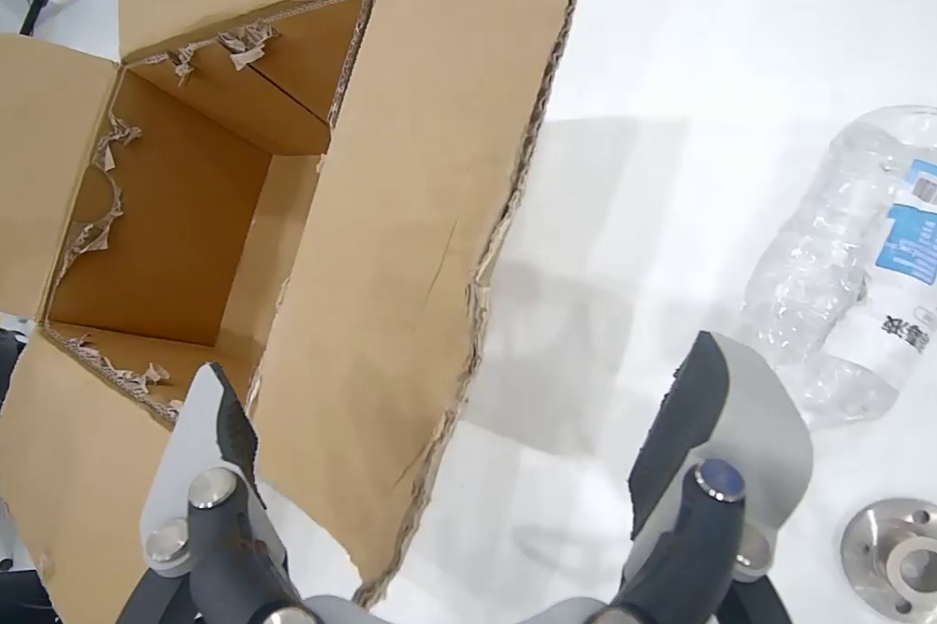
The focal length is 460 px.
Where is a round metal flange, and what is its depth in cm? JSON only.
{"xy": [911, 560], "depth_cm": 19.4}
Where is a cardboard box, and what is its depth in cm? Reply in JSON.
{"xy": [154, 207], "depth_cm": 40.5}
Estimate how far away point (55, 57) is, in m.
0.356
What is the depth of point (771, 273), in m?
0.216
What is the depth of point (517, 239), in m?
0.337
